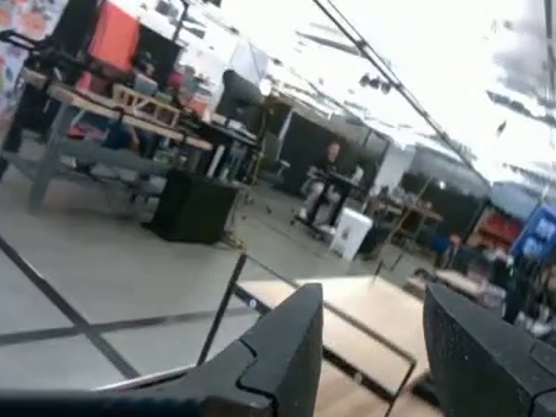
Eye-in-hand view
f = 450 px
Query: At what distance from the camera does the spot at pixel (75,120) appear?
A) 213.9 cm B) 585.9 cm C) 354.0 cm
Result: C) 354.0 cm
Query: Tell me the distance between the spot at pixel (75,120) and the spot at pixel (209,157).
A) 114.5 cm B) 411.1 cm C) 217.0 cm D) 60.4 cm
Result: A) 114.5 cm
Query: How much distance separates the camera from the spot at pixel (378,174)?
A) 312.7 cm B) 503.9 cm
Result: B) 503.9 cm
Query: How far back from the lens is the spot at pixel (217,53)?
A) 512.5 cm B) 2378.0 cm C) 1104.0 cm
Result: A) 512.5 cm
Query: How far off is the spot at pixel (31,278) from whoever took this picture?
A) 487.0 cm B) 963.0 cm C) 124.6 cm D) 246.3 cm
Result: D) 246.3 cm
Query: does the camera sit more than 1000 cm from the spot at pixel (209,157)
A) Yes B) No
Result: B) No
